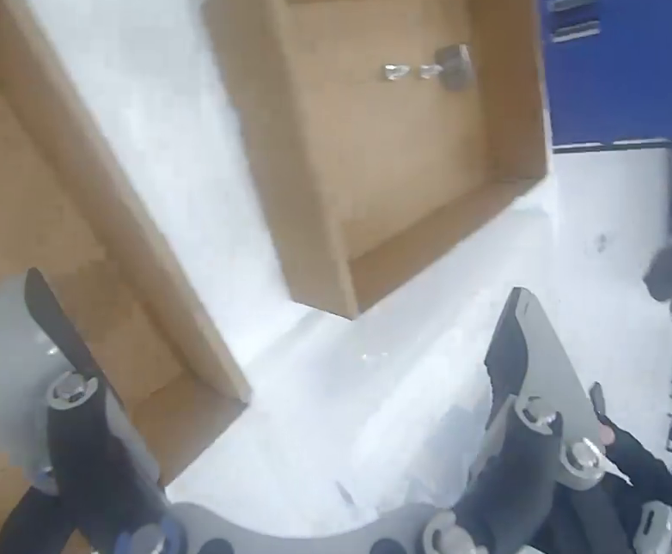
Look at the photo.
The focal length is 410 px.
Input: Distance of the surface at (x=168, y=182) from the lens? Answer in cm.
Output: Approximately 24.5 cm.
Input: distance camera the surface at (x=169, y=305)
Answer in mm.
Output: 207 mm, roughly.
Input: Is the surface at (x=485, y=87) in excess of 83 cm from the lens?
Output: no
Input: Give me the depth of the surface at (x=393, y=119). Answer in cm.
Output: Its depth is about 37.0 cm.
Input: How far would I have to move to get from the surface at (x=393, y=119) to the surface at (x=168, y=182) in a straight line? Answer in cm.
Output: Roughly 21.5 cm.
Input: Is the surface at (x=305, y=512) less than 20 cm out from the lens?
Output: no
